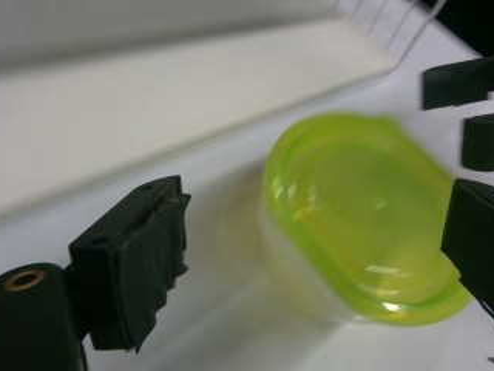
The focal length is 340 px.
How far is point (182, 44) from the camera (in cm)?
24.0
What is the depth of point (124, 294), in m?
0.066
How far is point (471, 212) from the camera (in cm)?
8.9
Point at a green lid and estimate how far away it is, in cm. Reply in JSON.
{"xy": [357, 187], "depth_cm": 15.8}
